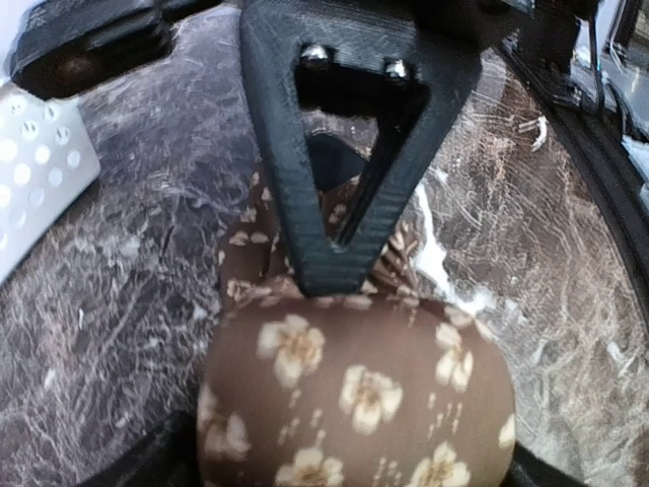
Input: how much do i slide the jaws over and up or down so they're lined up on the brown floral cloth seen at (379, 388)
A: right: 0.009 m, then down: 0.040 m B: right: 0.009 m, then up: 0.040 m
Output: B
